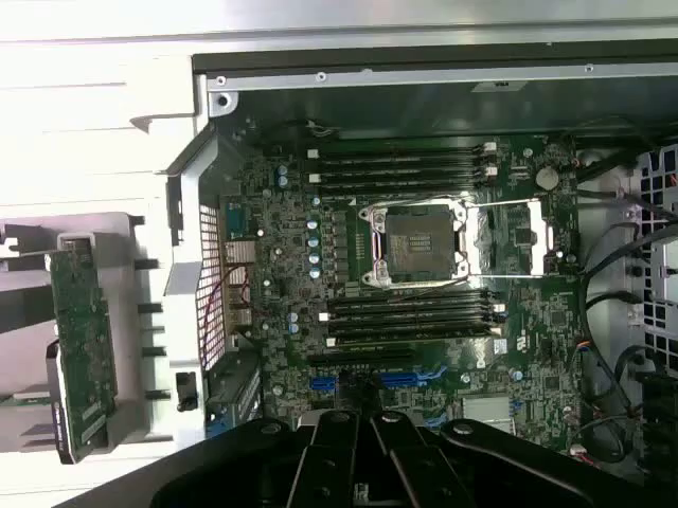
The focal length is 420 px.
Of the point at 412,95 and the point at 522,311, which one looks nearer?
the point at 412,95

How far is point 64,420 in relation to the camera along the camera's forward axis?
0.969 ft

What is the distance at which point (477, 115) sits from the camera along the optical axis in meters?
0.303

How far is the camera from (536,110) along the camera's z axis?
28.9 cm

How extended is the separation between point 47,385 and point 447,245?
37.1 centimetres

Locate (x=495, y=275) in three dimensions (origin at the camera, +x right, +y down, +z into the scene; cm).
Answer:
(13.6, 1.5, 36.1)

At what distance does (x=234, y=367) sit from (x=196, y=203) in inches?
5.78

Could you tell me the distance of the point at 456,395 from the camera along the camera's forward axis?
36.7cm

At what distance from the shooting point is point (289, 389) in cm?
36.2

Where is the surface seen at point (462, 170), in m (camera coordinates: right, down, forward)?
(0.106, -0.075, 0.356)

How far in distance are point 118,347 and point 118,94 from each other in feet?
0.741

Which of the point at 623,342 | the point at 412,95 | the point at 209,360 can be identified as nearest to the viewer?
the point at 412,95

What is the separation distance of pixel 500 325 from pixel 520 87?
20.2cm

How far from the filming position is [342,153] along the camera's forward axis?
353 mm

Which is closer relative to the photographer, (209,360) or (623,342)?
(209,360)

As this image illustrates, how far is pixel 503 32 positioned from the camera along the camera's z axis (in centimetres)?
36.7

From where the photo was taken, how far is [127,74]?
206 millimetres

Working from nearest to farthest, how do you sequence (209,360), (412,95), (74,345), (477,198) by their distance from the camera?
(412,95), (209,360), (74,345), (477,198)

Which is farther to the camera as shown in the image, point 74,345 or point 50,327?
point 50,327

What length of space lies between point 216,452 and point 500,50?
8.63 inches

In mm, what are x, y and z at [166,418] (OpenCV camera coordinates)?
(-157, 146, 379)

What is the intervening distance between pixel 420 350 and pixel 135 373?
0.254 meters

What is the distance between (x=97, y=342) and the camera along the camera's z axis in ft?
1.092
